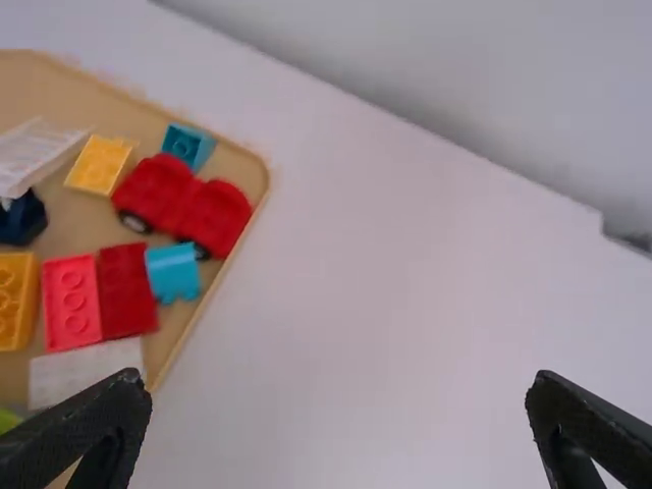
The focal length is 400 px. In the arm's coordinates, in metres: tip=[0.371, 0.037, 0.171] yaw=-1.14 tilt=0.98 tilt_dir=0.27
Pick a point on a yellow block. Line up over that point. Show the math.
Yellow block: pixel (18, 267)
Spot straight below the gripper: (269, 442)
Offset right in the picture ≈ -0.174 m
Offset up in the picture ≈ 0.101 m
Picture right, in the arm's axes = (cos(yaw), sin(yaw)) = (cos(-1.14), sin(-1.14)) = (0.418, -0.909)
Picture up, in the arm's axes = (-sin(yaw), cos(yaw)) = (0.909, 0.418)
Move = offset right · picture right + offset up · picture up = -0.174 · (0.418, -0.909) + 0.101 · (0.909, 0.418) = (0.019, 0.200) m
Target = tip + move = (0.371, 0.037) + (0.019, 0.200) = (0.390, 0.237) m
Length of the move = √(0.019² + 0.200²) = 0.201 m
Lined up to begin with (within 0.02 m)? 0.201 ≥ 0.02, so no
